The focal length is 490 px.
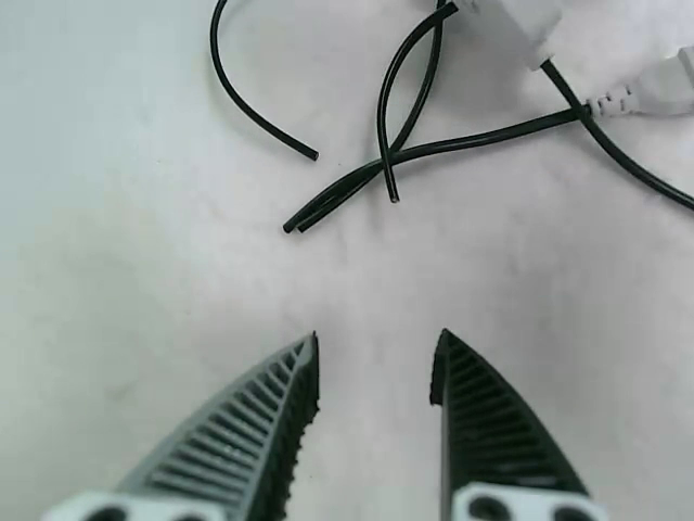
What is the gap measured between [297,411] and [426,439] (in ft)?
0.280

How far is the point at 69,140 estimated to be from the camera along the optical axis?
236 millimetres

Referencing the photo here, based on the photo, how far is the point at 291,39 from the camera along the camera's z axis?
22.5 cm

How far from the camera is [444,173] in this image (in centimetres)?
19.6

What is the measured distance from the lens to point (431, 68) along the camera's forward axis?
7.94 inches

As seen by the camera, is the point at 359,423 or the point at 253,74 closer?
the point at 359,423

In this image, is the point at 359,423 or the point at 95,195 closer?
the point at 359,423

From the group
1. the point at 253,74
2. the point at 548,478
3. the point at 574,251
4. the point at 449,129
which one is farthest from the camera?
the point at 253,74

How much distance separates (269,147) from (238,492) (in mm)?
161

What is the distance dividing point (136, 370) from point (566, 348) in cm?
16.7

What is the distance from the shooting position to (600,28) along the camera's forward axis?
0.646ft

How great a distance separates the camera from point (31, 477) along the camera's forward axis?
0.200 m

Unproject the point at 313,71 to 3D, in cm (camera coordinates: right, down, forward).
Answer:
(-1.5, -8.4, 21.8)

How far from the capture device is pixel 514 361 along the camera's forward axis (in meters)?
0.174

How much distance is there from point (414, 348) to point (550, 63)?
0.115 metres

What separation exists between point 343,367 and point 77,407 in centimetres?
11.3

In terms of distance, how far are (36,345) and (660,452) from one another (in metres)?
0.245

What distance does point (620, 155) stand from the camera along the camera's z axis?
0.179m

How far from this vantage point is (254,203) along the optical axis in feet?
0.686

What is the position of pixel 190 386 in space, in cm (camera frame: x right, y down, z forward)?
(-6.3, 5.1, 19.6)

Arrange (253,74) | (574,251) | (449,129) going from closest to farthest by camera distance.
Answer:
(574,251) < (449,129) < (253,74)

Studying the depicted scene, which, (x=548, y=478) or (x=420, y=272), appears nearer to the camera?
(x=548, y=478)

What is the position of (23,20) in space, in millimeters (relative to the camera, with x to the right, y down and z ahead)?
(-175, -129, 262)
